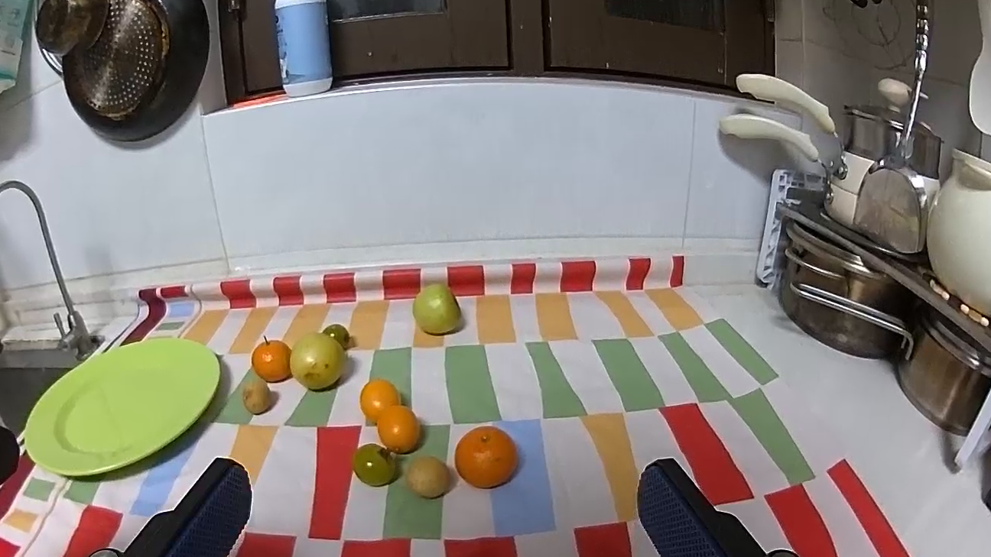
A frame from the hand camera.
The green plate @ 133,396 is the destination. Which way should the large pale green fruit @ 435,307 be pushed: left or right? Left.
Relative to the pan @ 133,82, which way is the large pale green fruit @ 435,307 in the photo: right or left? Right.
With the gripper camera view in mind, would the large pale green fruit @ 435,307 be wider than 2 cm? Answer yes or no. Yes.
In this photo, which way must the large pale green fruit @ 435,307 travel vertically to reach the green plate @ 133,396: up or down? Down.
